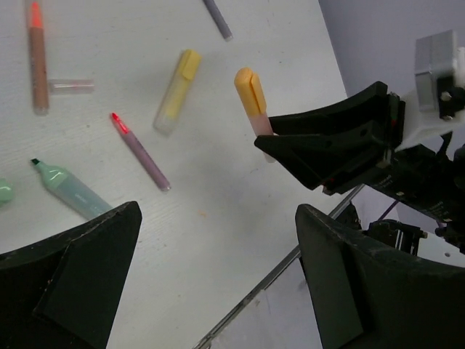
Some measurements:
What is the depth gap between the gripper fingertips and the orange pen at pixel <36, 25>, along the approach direction only?
=> 19.6 cm
Should the TCP slide left or right to align with the orange pen at pixel <36, 25>?
=> left
